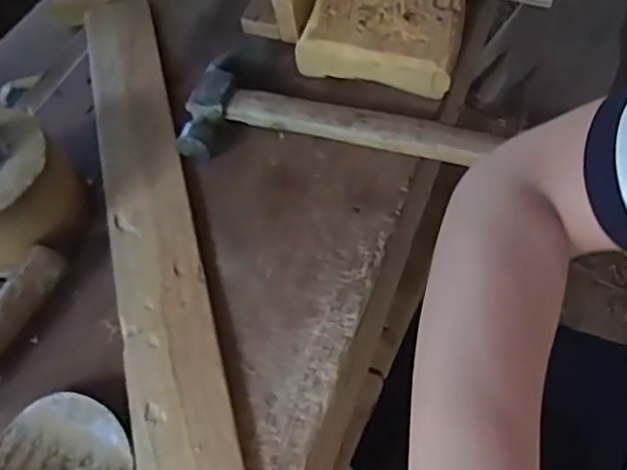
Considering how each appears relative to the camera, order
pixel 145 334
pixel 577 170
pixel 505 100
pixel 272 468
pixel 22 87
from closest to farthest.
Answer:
pixel 577 170 → pixel 272 468 → pixel 145 334 → pixel 22 87 → pixel 505 100

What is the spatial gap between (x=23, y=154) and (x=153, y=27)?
0.703 feet

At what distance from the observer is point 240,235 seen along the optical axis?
1.612 ft

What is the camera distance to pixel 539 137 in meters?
0.352

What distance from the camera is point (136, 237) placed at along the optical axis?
1.600 feet

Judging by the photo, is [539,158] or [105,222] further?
[105,222]

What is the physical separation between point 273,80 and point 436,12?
0.152 meters

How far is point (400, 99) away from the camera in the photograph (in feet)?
1.749

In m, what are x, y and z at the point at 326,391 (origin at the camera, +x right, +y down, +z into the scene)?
(0.010, 0.103, 0.420)

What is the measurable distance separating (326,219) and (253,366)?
0.124m

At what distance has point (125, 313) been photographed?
0.459 meters

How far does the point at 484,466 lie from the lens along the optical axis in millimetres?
255

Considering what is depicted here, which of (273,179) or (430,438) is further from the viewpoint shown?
(273,179)

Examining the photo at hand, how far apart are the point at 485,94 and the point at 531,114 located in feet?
0.394

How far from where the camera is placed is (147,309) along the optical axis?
0.458 metres

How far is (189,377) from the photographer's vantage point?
1.388ft

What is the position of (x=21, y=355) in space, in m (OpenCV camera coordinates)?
(-0.200, 0.083, 0.464)

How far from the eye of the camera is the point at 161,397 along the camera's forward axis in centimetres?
42.3

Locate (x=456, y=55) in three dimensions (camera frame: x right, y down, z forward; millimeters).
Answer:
(119, -149, 506)

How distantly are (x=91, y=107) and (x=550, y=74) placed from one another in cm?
119.3

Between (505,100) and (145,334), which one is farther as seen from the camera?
(505,100)

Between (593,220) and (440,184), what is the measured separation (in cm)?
29.1

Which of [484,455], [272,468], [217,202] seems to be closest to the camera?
[484,455]
